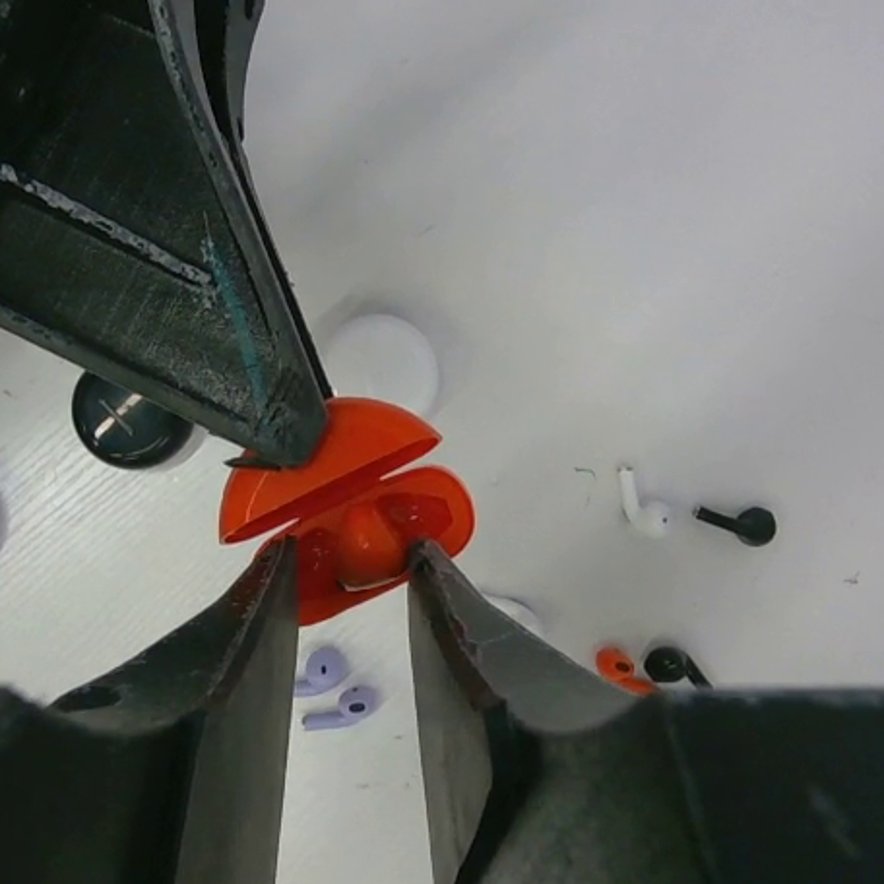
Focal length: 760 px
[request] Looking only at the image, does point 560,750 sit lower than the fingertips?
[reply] Yes.
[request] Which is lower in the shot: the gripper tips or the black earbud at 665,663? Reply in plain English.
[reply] In the shot, the black earbud at 665,663 appears lower than the gripper tips.
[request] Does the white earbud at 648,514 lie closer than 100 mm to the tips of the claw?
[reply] no
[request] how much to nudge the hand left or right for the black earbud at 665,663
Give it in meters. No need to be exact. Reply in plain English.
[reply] Seen from the wrist camera, the black earbud at 665,663 is offset from the fingertips by 0.13 m to the right.
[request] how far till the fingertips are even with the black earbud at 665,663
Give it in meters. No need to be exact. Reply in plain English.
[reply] Counting only the direction the gripper points, the black earbud at 665,663 is ahead of the jaw tips by 0.05 m.
